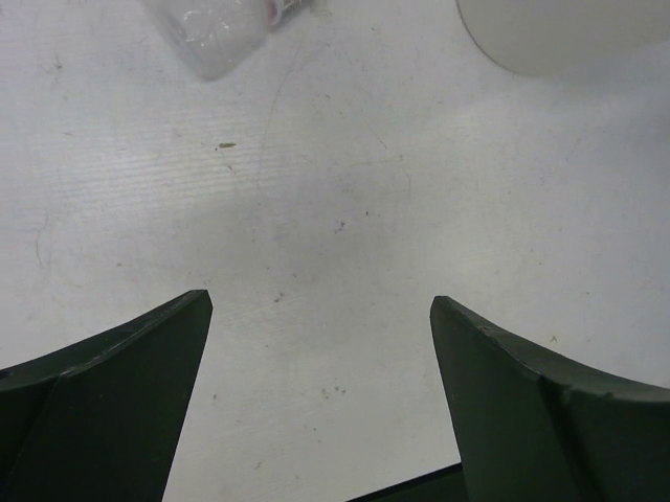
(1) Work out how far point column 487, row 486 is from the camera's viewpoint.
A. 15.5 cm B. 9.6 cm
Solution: B. 9.6 cm
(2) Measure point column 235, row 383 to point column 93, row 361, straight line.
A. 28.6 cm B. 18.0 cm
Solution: A. 28.6 cm
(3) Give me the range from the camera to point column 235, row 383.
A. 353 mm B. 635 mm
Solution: A. 353 mm
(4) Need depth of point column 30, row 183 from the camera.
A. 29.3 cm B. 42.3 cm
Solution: A. 29.3 cm
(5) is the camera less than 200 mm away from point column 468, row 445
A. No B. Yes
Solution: B. Yes
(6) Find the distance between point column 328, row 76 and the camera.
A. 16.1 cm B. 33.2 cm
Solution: B. 33.2 cm
